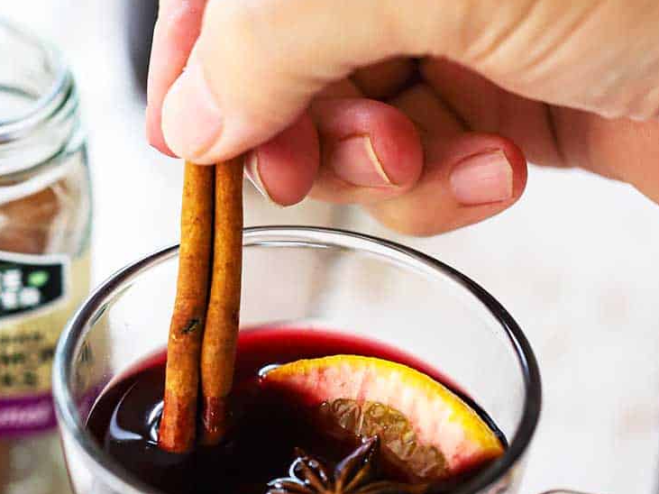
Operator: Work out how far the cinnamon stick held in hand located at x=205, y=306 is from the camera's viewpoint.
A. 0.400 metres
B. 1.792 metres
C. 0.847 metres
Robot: A. 0.400 metres
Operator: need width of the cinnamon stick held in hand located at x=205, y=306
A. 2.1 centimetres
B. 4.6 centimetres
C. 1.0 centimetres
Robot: C. 1.0 centimetres
